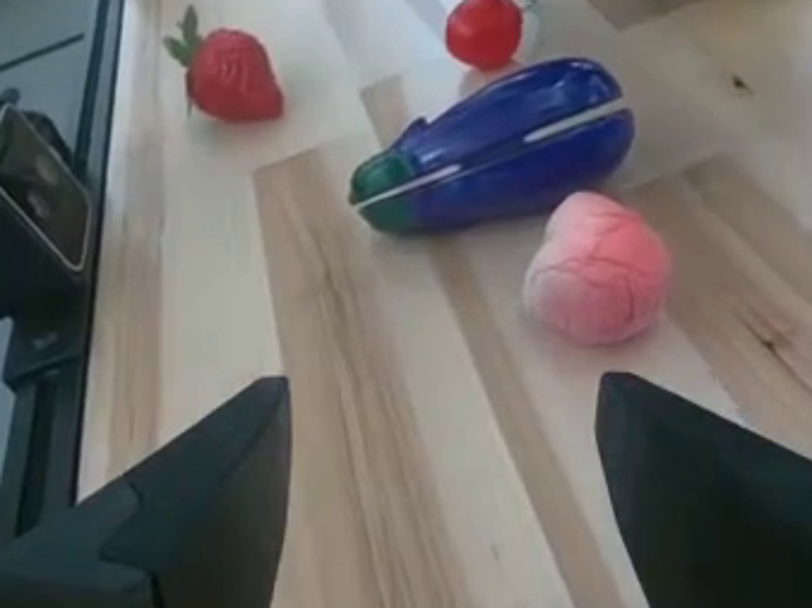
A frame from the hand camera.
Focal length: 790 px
The gripper should point straight at the pink fruit located at (599, 270). How far must it move in each in-plane direction, in cm? Roughly is fine. Count left and up as positive.
Answer: (-3, +0)
To grab the strawberry located at (231, 73), do I steer left or right?
Answer: left
Report fingertip-to-purple eggplant located at (496, 145) range. Measure in cm. Roughly is fine.
Answer: 10
The strawberry located at (231, 73): how far in front of the fingers, along the direction the hand points, in cm? Roughly is fine.
Answer: 18
